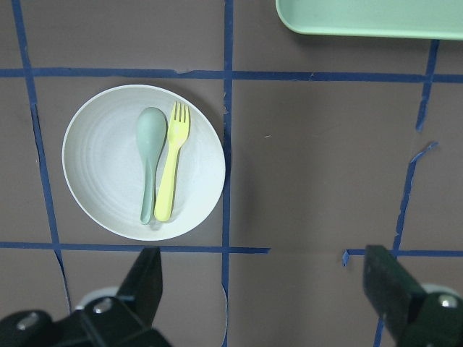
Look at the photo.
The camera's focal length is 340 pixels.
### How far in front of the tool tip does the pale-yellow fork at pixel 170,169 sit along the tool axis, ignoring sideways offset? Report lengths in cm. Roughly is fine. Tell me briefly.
27 cm.

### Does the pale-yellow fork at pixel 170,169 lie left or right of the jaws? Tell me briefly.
It's left for the pale-yellow fork at pixel 170,169.

